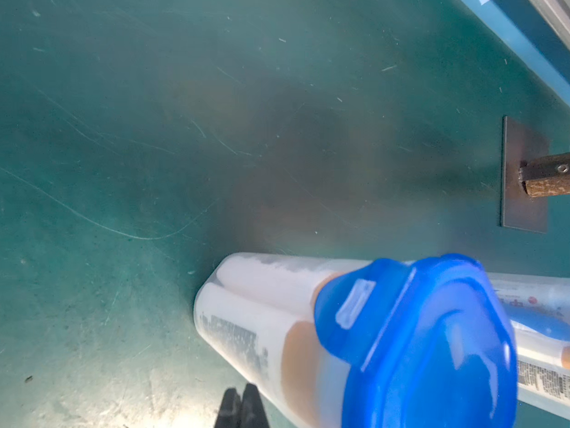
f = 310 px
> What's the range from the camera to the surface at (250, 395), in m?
0.08
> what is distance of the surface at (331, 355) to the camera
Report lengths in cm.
10
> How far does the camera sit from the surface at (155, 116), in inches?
7
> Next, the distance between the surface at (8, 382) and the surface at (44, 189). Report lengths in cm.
10
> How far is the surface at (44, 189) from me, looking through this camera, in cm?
15
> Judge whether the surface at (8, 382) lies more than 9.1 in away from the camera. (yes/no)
no
